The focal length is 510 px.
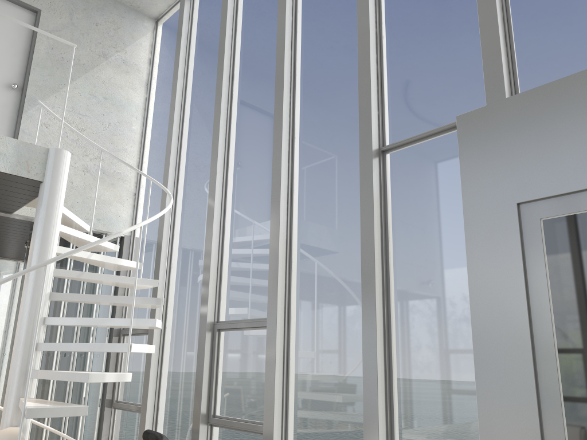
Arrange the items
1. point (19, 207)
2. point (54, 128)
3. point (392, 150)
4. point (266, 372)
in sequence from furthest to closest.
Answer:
point (54, 128)
point (19, 207)
point (266, 372)
point (392, 150)

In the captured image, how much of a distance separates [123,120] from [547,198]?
5133 mm

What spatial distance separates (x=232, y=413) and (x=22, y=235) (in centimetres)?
369

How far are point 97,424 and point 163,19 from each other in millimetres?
5019

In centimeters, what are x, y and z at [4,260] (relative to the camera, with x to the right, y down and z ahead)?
(-427, 61, 752)

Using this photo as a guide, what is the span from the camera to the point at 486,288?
8.62 ft

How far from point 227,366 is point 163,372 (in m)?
1.03

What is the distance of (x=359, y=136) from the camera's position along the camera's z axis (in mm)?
3508

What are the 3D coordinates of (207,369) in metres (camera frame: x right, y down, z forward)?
(-0.73, 1.27, 4.32)

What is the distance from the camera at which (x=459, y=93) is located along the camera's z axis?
123 inches

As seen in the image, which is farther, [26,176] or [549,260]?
[26,176]

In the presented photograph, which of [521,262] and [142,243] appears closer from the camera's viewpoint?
[521,262]

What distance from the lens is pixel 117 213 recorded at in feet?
19.6

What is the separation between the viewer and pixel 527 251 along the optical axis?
2.53 m

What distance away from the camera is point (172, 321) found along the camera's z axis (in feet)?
16.5

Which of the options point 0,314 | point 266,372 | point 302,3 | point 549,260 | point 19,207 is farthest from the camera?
point 0,314

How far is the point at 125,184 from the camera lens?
6.10 meters

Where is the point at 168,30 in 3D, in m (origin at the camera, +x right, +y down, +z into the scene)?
(-1.60, -2.43, 6.53)

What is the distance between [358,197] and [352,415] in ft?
4.71

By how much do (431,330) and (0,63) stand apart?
520cm

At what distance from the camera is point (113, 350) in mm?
3640

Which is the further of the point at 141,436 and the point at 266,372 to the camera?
the point at 141,436

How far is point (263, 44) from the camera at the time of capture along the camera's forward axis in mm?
4838
